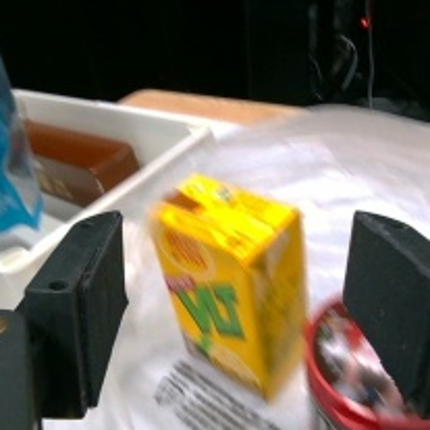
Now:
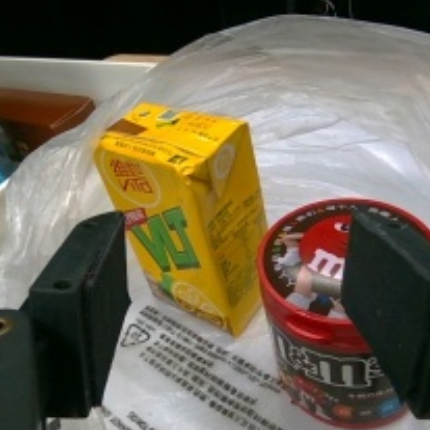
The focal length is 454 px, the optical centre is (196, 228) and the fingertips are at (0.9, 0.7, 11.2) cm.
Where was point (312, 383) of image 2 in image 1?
out of view
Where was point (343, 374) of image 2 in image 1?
out of view
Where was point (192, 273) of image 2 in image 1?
[234, 341]
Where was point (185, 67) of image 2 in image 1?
[239, 145]
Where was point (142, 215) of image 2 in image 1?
[189, 282]
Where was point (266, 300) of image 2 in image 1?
[312, 383]
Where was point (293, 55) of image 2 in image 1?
[342, 141]
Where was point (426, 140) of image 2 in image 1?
out of view
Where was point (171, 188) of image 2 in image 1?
[225, 266]
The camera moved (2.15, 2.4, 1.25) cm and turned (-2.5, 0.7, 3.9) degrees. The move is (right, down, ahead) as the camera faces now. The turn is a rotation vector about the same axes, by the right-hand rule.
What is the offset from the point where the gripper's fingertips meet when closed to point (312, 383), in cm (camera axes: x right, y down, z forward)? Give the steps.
In image 1: out of view, so can't triangulate
Estimated depth ≈ 17.4 cm
Right of the camera = (x − centre x) × depth ÷ focal length = (312 − 196) × 17.4 ÷ 454 = 4.4 cm
Down from the camera = (y − centre y) × depth ÷ focal length = (383 − 228) × 17.4 ÷ 454 = 5.9 cm
Offset = (right, down, depth) − fingertips = (4.4, 5.9, 17.4) − (0.9, 0.7, 11.2) = (3.5, 5.2, 6.2) cm
Between the fingers? no
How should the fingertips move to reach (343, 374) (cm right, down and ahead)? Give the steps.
In image 1: out of view, so can't triangulate
Estimated depth ≈ 16.2 cm
Right of the camera = (x − centre x) × depth ÷ focal length = (343 − 196) × 16.2 ÷ 454 = 5.2 cm
Down from the camera = (y − centre y) × depth ÷ focal length = (374 − 228) × 16.2 ÷ 454 = 5.2 cm
Offset = (right, down, depth) − fingertips = (5.2, 5.2, 16.2) − (0.9, 0.7, 11.2) = (4.3, 4.5, 5.0) cm
Between the fingers? no
